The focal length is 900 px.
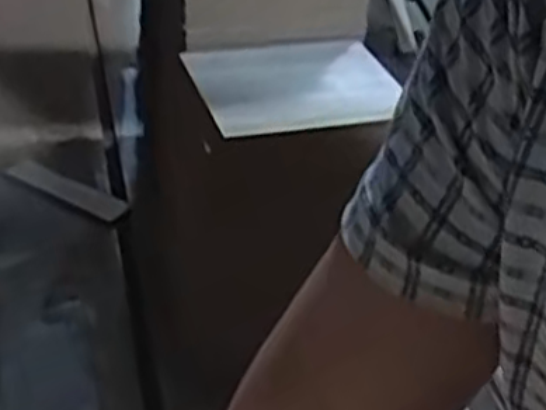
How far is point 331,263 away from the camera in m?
0.369

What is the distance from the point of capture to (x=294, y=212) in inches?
26.38

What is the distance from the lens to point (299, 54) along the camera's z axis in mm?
767

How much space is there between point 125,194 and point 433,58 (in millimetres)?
720

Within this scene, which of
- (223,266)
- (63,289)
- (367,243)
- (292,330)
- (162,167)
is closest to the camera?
(367,243)

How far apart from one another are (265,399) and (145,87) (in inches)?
33.75

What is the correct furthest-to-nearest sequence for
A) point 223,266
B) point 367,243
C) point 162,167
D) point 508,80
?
1. point 162,167
2. point 223,266
3. point 367,243
4. point 508,80

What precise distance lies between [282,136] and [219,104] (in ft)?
0.193

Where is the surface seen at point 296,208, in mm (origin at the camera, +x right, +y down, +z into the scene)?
(18, 3, 669)

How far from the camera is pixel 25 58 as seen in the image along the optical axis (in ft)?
4.209

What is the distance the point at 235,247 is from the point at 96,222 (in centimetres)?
35.7

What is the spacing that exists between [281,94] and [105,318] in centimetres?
30.4

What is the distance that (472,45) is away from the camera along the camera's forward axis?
0.300 meters

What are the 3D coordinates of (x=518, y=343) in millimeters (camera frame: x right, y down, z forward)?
(84, 47, 307)

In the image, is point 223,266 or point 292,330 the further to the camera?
point 223,266

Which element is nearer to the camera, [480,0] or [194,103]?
[480,0]

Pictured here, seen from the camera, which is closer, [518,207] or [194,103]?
[518,207]

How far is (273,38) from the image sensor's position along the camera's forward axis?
0.776 meters

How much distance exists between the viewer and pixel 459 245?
312 mm

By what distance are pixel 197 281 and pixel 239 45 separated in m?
0.222

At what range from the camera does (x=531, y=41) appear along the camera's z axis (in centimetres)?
27.5

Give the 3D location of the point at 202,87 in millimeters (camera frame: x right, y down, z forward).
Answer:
(-55, -91, 703)

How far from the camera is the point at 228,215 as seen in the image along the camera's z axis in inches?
25.39
